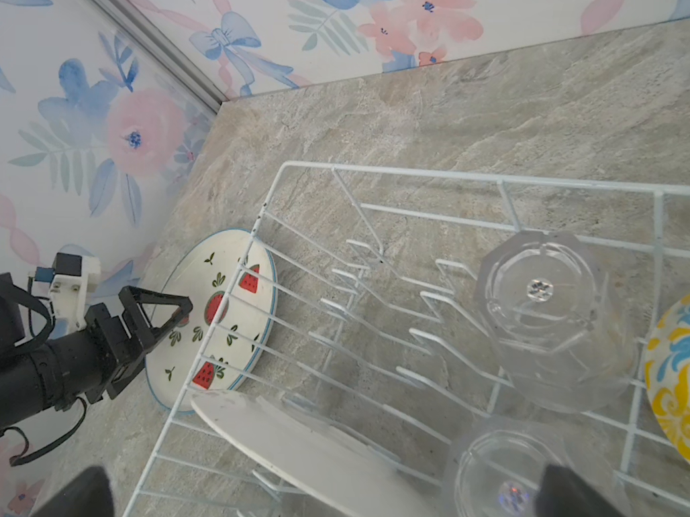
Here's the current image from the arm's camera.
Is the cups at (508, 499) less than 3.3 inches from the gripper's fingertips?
no
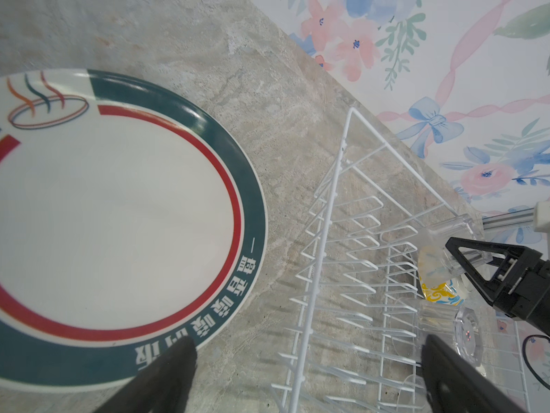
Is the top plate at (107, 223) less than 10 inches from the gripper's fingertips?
yes
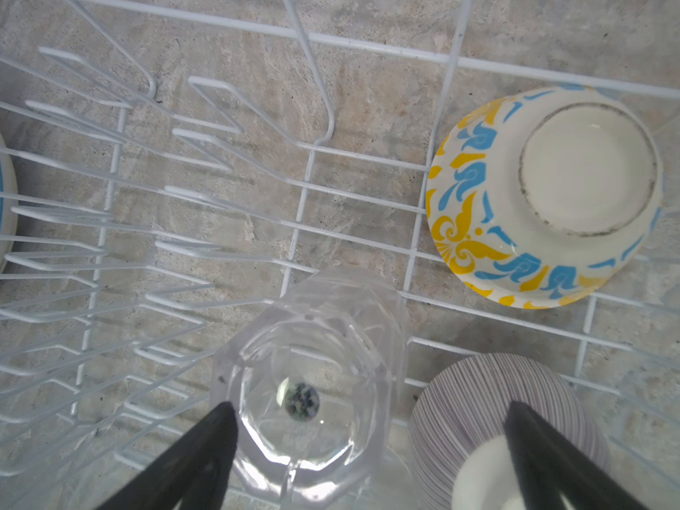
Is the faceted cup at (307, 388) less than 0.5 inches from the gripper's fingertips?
no
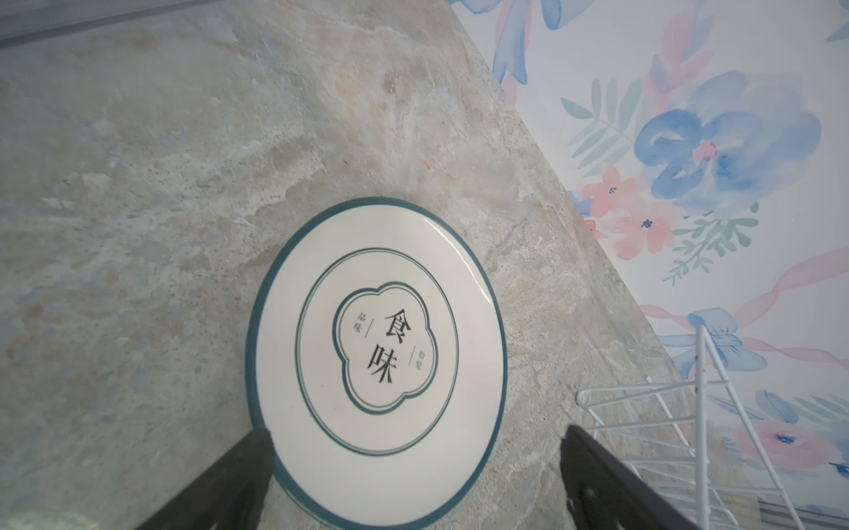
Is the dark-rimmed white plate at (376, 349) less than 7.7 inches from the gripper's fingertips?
yes
